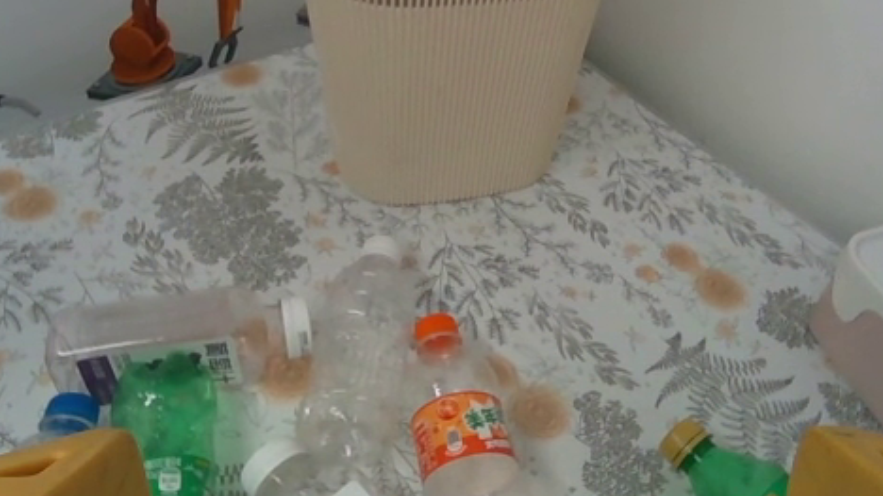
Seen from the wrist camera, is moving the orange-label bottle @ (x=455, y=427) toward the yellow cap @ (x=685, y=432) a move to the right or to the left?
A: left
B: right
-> B: right
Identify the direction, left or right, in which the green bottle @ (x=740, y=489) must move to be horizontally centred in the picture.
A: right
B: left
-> B: left
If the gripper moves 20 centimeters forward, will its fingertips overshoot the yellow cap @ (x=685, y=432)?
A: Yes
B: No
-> B: No
